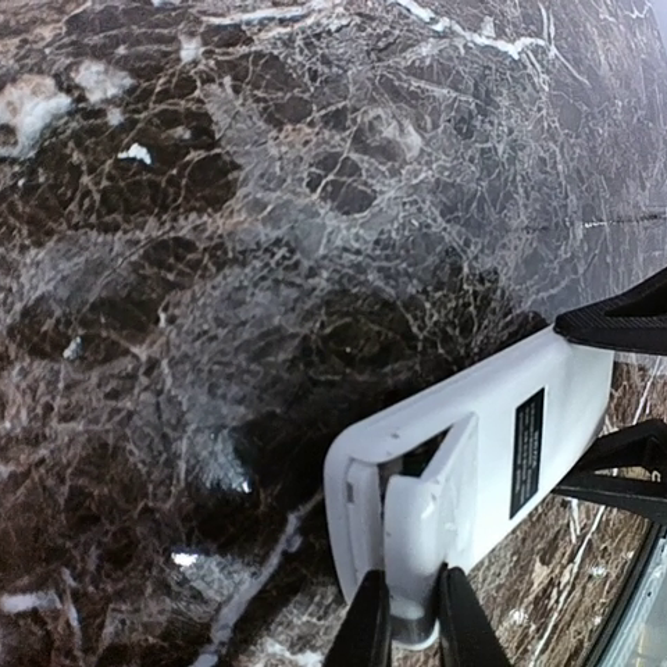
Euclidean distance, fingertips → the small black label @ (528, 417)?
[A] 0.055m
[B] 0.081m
[A]
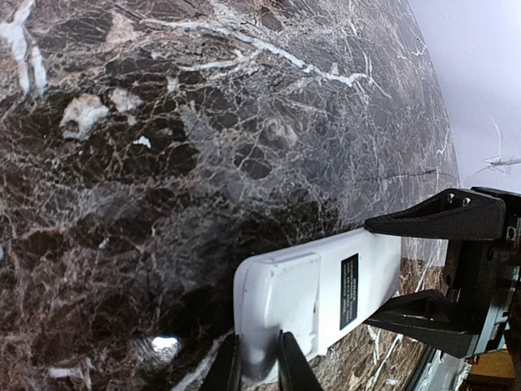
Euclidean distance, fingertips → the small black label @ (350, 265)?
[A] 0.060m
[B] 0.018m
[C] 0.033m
[A]
